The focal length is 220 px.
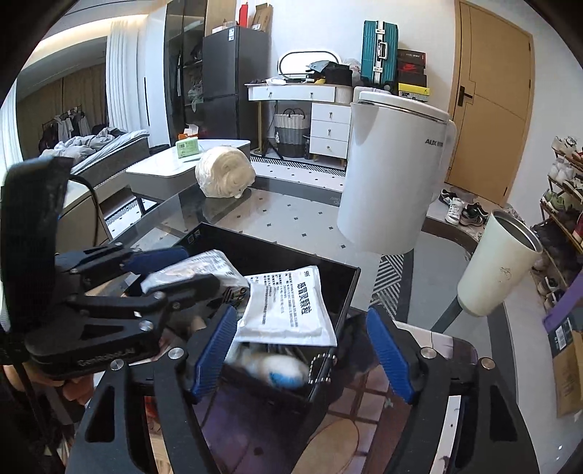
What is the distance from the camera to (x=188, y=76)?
179.1cm

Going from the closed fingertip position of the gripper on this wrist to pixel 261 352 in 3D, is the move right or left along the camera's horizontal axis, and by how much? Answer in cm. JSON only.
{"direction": "left", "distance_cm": 2.6}

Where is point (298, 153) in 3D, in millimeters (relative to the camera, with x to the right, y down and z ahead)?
(-41, -945, 1997)

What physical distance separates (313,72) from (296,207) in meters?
1.92

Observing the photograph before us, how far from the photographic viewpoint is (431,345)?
0.670ft

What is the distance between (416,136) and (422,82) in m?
1.76

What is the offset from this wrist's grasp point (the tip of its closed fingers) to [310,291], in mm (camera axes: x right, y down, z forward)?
(5, -7, 39)

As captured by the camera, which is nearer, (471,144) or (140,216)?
(140,216)

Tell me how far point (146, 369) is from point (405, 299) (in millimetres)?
275

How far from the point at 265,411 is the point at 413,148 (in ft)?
1.03

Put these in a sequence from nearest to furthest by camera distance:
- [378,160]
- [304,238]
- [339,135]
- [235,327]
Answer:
[235,327] < [378,160] < [304,238] < [339,135]

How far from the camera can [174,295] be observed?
0.12m

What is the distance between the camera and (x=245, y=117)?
1.92 metres

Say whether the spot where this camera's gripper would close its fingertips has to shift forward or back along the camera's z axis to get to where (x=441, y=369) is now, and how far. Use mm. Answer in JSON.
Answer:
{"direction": "back", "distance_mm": 69}

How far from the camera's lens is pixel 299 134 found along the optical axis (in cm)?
186.7

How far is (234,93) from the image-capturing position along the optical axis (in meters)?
1.69

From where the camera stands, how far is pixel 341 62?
4.886 ft

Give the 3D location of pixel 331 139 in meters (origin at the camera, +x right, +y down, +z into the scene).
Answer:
(0.245, -0.973, 1.744)

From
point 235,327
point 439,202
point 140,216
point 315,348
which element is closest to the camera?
point 235,327

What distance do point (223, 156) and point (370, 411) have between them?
472mm

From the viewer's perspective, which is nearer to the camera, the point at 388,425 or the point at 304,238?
the point at 388,425

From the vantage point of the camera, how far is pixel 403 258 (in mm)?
323

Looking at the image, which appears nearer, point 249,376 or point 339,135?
point 249,376

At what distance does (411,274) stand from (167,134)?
129.92 inches

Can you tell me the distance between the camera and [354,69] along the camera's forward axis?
4.518 ft

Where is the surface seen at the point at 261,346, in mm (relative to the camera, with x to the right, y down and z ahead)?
(-26, 60, 132)

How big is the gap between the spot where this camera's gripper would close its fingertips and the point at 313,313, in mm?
23
